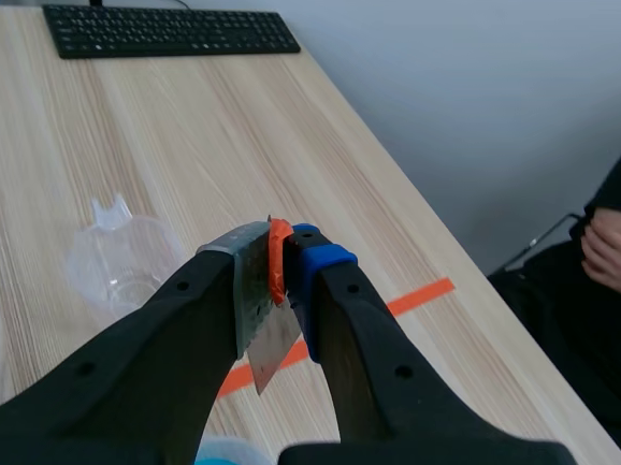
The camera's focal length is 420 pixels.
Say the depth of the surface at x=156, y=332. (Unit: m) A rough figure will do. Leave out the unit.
0.07

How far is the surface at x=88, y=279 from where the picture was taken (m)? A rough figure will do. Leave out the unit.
0.38

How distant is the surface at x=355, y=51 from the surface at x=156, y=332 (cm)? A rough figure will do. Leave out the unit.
91

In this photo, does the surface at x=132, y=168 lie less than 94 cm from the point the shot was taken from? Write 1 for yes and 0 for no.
1

